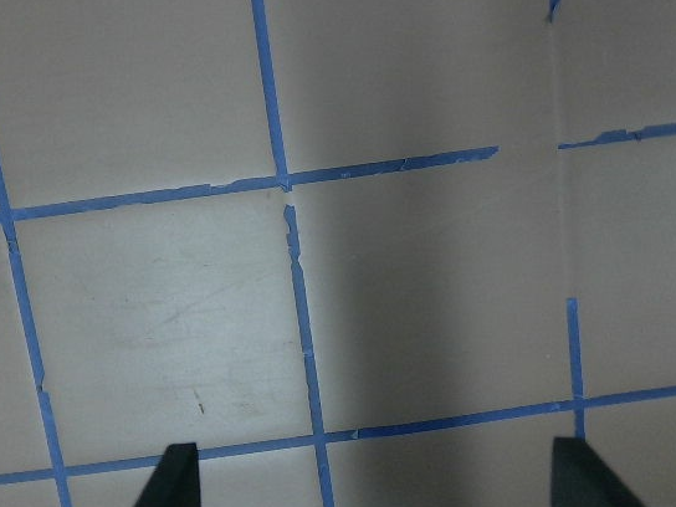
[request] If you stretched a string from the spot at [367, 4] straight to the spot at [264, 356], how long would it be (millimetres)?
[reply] 317 millimetres
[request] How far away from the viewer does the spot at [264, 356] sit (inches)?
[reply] 20.6 inches
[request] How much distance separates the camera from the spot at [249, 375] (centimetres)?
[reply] 52.4 centimetres
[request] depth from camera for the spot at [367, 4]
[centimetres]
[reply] 47.8 centimetres
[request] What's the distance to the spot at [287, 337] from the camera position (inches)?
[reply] 20.5 inches
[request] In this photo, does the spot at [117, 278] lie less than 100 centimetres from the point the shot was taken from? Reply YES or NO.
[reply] YES
